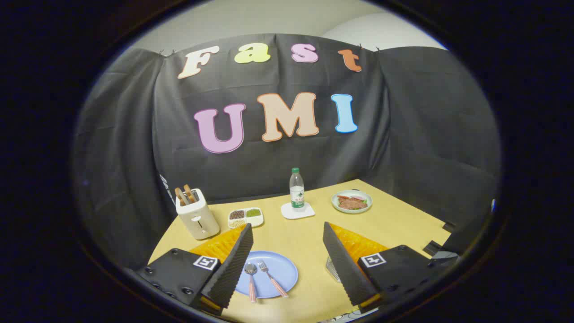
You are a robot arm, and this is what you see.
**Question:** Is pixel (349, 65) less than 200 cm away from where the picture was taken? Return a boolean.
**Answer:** True

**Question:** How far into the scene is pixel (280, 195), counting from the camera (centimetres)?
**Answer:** Estimated at 90.7 cm.

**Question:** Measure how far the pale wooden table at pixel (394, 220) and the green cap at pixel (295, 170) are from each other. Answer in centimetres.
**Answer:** About 49.3 cm.

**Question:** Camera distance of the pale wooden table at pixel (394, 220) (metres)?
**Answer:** Estimated at 0.455 m.

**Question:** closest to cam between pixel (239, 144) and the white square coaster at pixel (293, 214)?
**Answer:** The white square coaster at pixel (293, 214), by the look of it.

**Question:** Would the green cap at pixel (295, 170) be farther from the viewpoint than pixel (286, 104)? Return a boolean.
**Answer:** False

